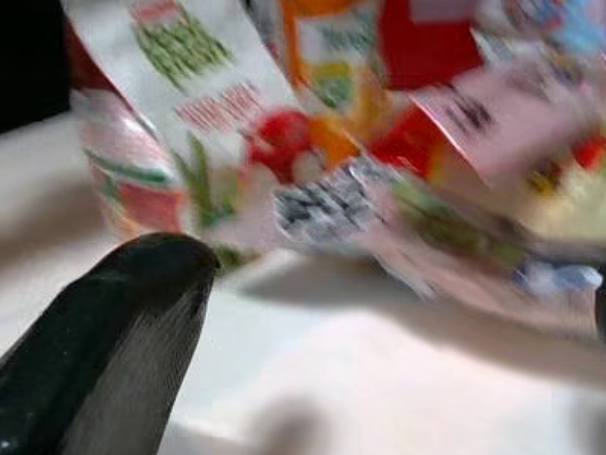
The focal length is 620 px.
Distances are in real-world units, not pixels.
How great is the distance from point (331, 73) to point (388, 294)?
113mm

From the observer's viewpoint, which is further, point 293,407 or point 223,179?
point 223,179

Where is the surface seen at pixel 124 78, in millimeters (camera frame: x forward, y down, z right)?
(213, -51, -60)

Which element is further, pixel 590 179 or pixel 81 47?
pixel 81 47

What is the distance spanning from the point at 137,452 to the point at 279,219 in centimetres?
12.9

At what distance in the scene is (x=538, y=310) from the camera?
0.165m

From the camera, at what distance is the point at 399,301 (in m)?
0.199

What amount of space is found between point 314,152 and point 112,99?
0.081 meters

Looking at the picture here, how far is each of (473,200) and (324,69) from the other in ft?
0.438

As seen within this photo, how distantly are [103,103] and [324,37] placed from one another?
0.324 feet

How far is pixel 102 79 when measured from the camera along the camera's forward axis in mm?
213

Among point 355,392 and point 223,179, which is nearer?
point 355,392

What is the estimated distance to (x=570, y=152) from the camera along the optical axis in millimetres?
161

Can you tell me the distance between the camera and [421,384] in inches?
6.50

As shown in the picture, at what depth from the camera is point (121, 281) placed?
0.078 meters

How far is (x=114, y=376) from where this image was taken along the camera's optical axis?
68mm

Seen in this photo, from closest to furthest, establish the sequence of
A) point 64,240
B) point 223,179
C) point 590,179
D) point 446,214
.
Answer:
1. point 590,179
2. point 446,214
3. point 223,179
4. point 64,240

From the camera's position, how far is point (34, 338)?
6.8 cm

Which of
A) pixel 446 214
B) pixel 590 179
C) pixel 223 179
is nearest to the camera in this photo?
pixel 590 179

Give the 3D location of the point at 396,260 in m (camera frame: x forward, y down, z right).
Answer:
(0.177, 0.009, 0.027)

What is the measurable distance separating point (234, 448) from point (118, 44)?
139mm

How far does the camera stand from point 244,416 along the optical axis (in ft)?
0.552

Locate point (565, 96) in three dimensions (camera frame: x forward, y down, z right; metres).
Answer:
(0.168, -0.037, 0.075)
